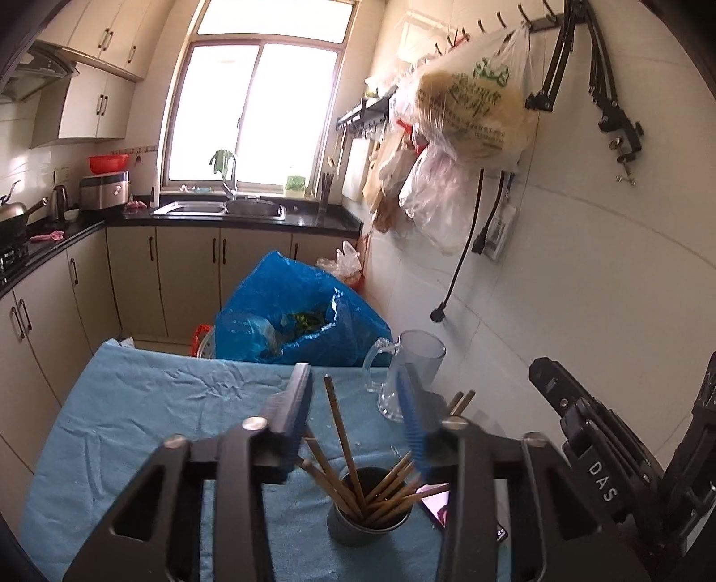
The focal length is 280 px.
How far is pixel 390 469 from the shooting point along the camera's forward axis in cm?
36.1

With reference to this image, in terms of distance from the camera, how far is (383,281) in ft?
3.521

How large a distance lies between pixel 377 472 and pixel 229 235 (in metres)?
1.274

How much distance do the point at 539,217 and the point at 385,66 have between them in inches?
56.80

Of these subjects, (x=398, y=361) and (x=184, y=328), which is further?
(x=184, y=328)

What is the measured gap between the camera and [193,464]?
0.206ft

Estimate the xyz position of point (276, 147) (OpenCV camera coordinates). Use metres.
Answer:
(-0.547, -1.047, 1.632)

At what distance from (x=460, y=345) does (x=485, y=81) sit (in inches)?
21.92

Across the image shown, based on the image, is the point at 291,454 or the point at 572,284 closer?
the point at 291,454

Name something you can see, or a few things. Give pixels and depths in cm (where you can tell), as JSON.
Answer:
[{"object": "tiled wall", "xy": [581, 291], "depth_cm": 31.9}, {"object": "phone", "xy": [441, 508]}, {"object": "clear glass mug", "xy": [422, 353]}, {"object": "dark round holder", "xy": [367, 514], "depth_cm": 23.2}, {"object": "blue cloth", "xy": [148, 416], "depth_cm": 32.0}, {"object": "blue plastic bag", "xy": [295, 318], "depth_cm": 79.6}]

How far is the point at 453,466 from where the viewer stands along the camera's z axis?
0.069 metres

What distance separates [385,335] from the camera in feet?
2.500

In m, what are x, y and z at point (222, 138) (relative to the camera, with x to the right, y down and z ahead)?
(-0.923, -1.119, 1.504)

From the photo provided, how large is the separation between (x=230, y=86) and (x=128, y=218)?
3.736 ft

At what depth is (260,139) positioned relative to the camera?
1.577m

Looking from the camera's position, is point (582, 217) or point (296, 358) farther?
point (296, 358)

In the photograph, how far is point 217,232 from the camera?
120.9 centimetres

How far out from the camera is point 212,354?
2.531 ft
